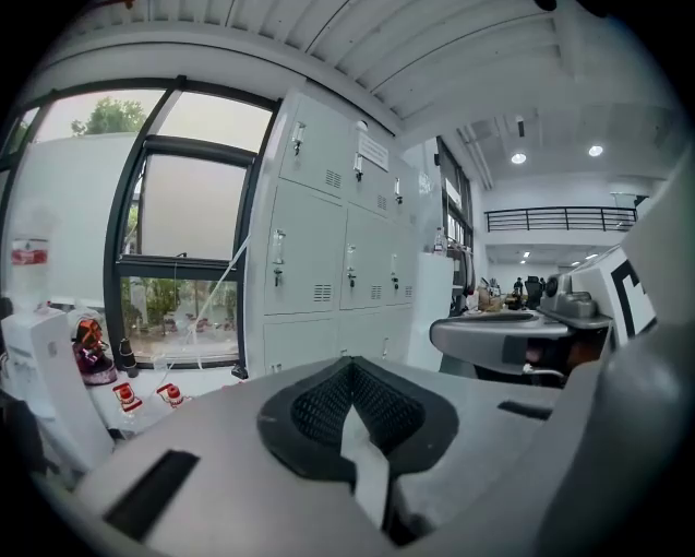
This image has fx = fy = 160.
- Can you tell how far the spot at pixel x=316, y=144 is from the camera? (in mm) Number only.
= 538
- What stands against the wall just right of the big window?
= Pale grey lockers
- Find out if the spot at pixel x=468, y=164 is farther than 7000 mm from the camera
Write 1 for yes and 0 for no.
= 0
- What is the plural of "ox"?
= Oxen
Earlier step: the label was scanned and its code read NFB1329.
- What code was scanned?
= NFB1329
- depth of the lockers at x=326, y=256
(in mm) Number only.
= 605
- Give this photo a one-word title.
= Workspace
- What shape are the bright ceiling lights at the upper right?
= The bright ceiling lights look round.
